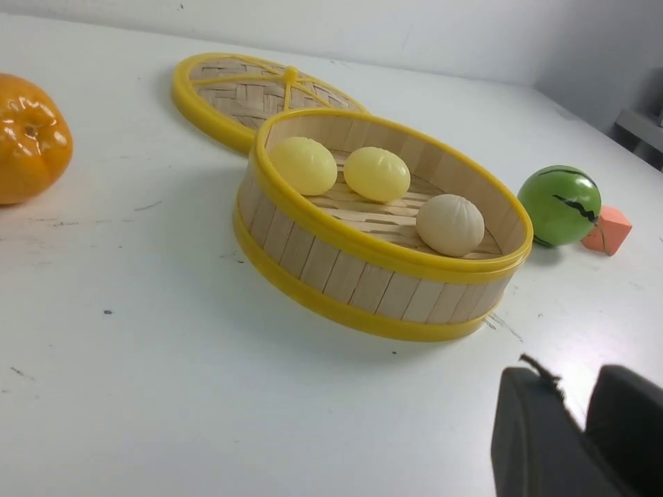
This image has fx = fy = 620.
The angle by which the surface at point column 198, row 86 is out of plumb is 84°.
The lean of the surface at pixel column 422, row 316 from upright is 1°.
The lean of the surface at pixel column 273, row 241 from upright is 1°.
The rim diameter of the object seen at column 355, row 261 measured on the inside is 20.3 cm.
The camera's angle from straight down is 59°.
